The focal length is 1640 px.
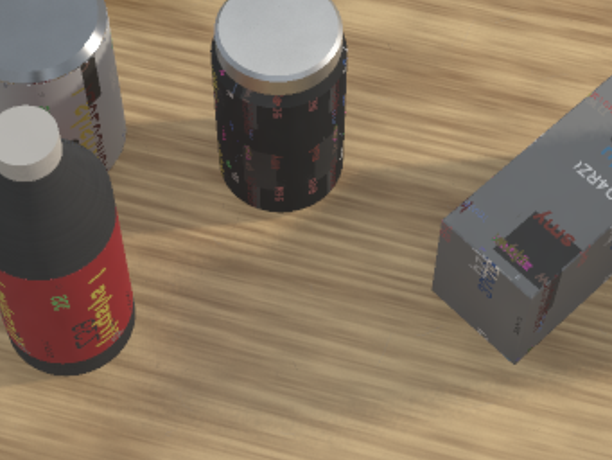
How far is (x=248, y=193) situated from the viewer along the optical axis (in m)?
0.85

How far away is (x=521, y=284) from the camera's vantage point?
0.76 meters

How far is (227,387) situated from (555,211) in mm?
183

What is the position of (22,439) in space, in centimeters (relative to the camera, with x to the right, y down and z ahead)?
(-13.8, 10.1, 80.0)

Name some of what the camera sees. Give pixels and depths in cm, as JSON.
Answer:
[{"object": "can", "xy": [43, 53], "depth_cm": 77.8}, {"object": "jar", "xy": [279, 94], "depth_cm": 76.5}, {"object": "box", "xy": [564, 216], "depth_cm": 77.7}]

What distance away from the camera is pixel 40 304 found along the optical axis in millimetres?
748

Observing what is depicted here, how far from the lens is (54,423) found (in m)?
0.80

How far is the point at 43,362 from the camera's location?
0.81 m

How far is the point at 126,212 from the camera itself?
33.94 inches

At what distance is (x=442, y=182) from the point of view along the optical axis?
2.860 feet

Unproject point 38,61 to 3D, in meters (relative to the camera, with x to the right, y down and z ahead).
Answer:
(-0.127, -0.080, 0.776)

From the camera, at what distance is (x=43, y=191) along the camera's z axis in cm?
69.7
